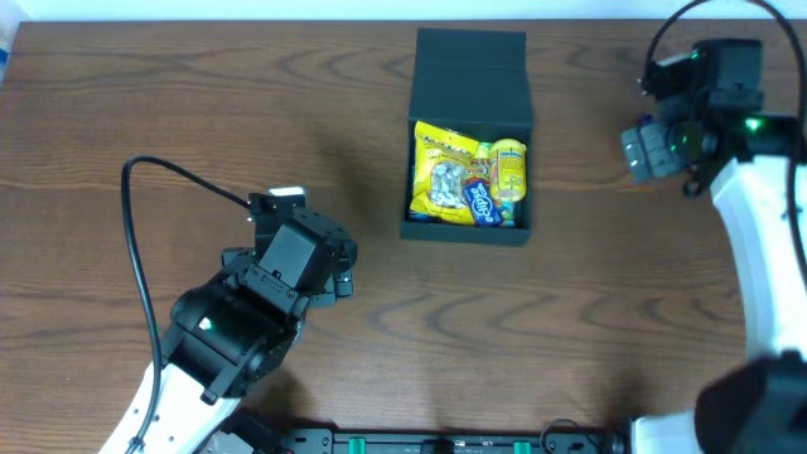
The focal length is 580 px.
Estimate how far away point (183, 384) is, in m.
0.425
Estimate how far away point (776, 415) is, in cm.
40.5
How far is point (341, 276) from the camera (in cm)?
63.4
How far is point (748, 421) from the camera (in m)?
0.411
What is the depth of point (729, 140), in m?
0.494
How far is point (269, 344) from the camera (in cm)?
44.5
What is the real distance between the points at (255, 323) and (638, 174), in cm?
51.6
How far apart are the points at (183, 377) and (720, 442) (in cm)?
41.4
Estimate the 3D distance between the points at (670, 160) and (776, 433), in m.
0.359
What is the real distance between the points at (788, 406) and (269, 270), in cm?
39.8
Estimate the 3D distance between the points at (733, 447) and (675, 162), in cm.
36.2
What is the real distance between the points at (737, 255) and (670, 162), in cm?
22.7
